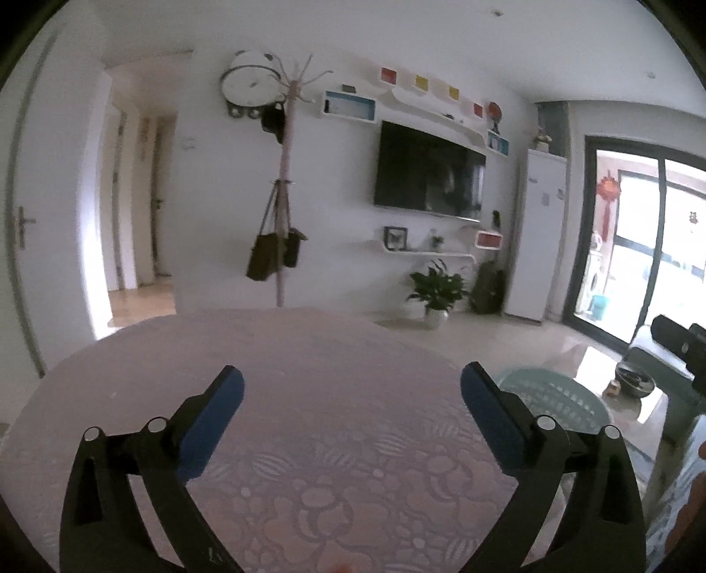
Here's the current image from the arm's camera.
Operator: I'd like the distance from the camera to the pink floral cloth at pixel (308,370). I need it in m. No need to be exact. Digits only.
Robot: 0.3
Operator: Depth reading at the spot at pixel (390,255), in m? No need to be exact. Digits only.
Robot: 1.9
Operator: Would you say the spot at pixel (352,308) sits under 5m away from the camera?
Robot: Yes
Operator: which one closer to camera, the spot at pixel (580,331) or the spot at pixel (148,314)?
Robot: spot at pixel (148,314)
Operator: How far off is the spot at pixel (164,293) from the pink floral cloth at pixel (308,370), in m? No need to be exact. Digits only.
Robot: 2.6
Operator: Is the spot at pixel (225,315) further back in the scene than the spot at pixel (164,293)?
Robot: No
Operator: Estimate depth: the spot at pixel (569,267). I need it in m. No need to be exact. Digits only.
Robot: 2.1
Operator: The spot at pixel (225,315) from the spot at pixel (148,314), distance, in m? No need to be exact. Digits only.
Robot: 2.0
